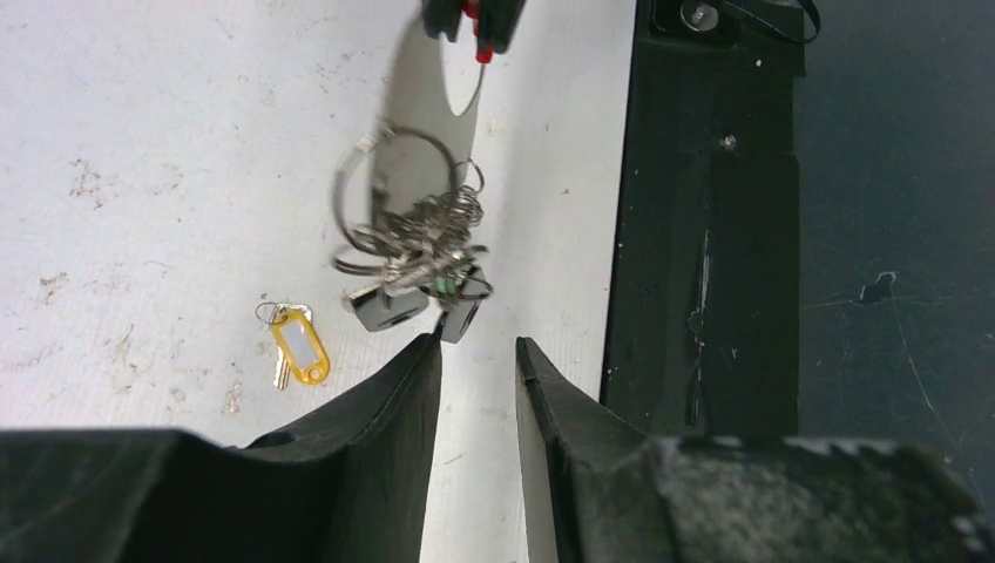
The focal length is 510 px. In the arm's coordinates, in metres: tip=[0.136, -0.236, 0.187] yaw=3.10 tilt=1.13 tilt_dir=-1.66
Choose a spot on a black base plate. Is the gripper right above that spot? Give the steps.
Black base plate: pixel (704, 235)
Spot straight below the gripper: (461, 382)
Gap right in the picture ≈ 0.169 m
Gap up in the picture ≈ 0.104 m
Picture right, in the arm's axes = (cos(yaw), sin(yaw)) = (cos(3.10), sin(3.10)) = (-0.999, 0.042)
Picture up, in the arm's axes = (-sin(yaw), cos(yaw)) = (-0.042, -0.999)
Move = gap right × picture right + gap up × picture up = 0.169 × (-0.999, 0.042) + 0.104 × (-0.042, -0.999) = (-0.173, -0.097) m
New position = tip + move = (0.136, -0.236) + (-0.173, -0.097) = (-0.037, -0.333) m
Distance to move = √((-0.173)² + (-0.097)²) = 0.198 m
Lined up (within 0.02 m)? 0.198 ≥ 0.02, so no
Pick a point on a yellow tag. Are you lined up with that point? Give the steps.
Yellow tag: pixel (293, 348)
Spot straight below the gripper: (461, 382)
Gap right in the picture ≈ -0.104 m
Gap up in the picture ≈ 0.018 m
Picture right, in the arm's axes = (cos(yaw), sin(yaw)) = (cos(3.10), sin(3.10)) = (-0.999, 0.042)
Picture up, in the arm's axes = (-sin(yaw), cos(yaw)) = (-0.042, -0.999)
Move = gap right × picture right + gap up × picture up = -0.104 × (-0.999, 0.042) + 0.018 × (-0.042, -0.999) = (0.103, -0.022) m
New position = tip + move = (0.136, -0.236) + (0.103, -0.022) = (0.239, -0.258) m
Distance to move = √(0.103² + (-0.022)²) = 0.105 m
Lined up (within 0.02 m)? 0.105 ≥ 0.02, so no
